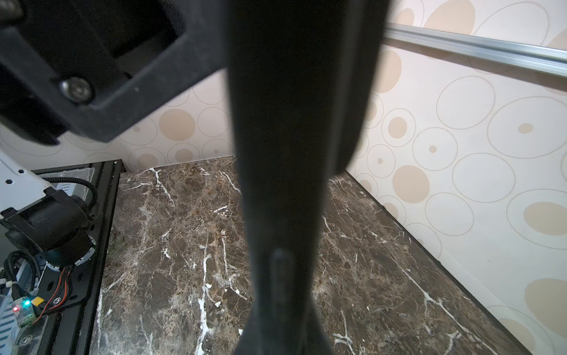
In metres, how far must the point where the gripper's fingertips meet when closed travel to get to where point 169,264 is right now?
0.413

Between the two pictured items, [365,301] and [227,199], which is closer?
[365,301]

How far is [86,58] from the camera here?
6.1cm

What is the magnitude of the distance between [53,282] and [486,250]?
0.871m

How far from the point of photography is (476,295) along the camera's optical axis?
1.537ft

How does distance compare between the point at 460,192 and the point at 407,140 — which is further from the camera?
the point at 407,140

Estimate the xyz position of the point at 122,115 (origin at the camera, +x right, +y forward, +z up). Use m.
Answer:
(-0.052, 0.065, 0.019)

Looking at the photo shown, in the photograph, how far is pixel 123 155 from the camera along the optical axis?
2.049ft

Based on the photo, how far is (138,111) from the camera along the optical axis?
0.064 meters

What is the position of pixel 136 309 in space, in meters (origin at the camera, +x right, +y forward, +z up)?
(-0.258, 0.348, -0.220)

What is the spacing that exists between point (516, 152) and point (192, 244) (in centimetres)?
68.3

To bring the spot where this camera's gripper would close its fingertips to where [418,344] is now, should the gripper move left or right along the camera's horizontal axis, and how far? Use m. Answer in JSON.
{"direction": "right", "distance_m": 0.253}

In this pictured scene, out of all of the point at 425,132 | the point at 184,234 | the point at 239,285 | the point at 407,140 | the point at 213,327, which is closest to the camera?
the point at 213,327

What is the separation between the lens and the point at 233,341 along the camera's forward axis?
1.098 ft

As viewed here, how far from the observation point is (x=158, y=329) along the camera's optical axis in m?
0.333

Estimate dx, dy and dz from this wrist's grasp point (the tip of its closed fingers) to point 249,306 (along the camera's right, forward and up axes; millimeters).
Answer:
(-63, 280, -180)

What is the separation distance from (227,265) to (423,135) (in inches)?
22.54

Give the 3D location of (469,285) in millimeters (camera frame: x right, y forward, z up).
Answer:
(449, 479, -248)

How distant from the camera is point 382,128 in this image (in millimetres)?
628

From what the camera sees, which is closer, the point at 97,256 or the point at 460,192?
the point at 97,256

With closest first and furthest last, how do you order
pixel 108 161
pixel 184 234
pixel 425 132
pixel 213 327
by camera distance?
pixel 213 327
pixel 184 234
pixel 425 132
pixel 108 161

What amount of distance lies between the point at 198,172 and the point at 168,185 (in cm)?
9.4

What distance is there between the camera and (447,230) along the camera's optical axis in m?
0.510

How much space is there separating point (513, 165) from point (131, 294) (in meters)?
0.763

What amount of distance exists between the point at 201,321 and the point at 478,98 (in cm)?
67.7

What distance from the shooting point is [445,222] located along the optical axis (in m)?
0.513

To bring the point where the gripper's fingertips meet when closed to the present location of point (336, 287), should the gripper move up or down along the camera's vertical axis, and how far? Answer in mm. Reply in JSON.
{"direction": "down", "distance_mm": 173}
